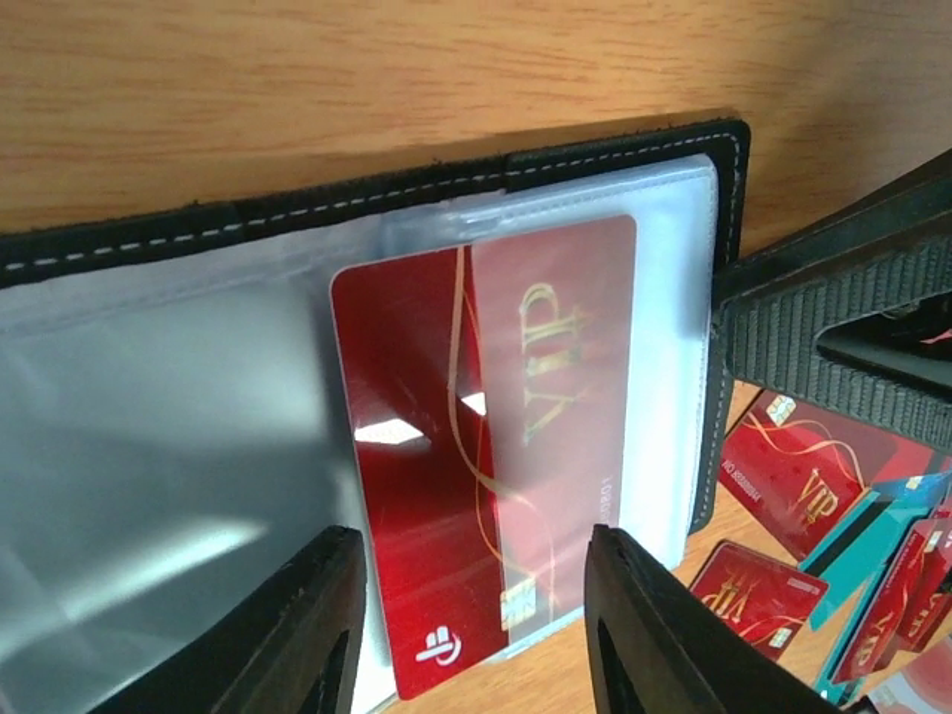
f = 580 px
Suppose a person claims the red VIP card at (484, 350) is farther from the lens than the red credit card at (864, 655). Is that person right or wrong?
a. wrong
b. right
a. wrong
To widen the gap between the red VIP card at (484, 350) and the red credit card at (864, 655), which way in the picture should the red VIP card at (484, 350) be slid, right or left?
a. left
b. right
a. left
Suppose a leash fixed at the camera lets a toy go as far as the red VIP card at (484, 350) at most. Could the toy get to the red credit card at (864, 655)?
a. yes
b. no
b. no
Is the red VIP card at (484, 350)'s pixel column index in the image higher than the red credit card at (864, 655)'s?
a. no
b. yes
a. no
